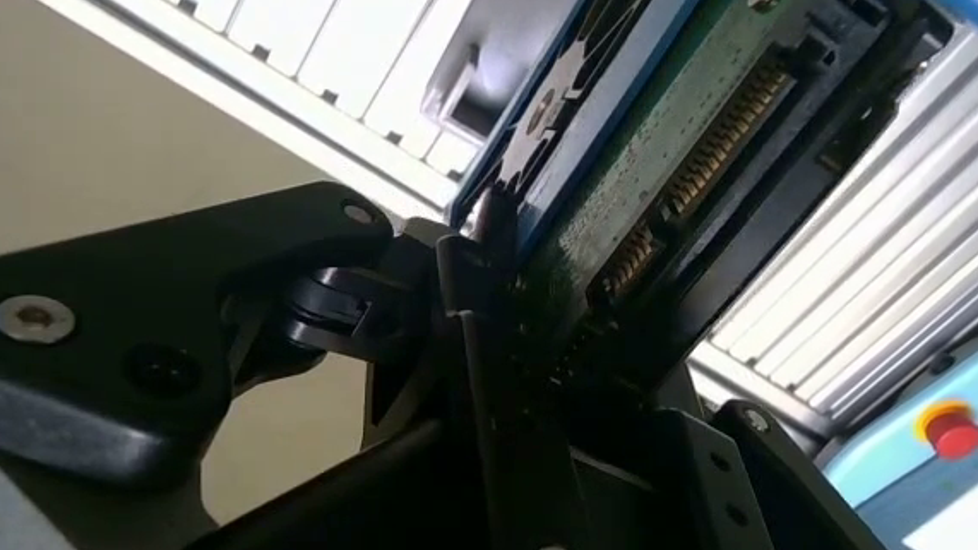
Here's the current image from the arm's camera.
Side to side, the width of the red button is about 29 millimetres.
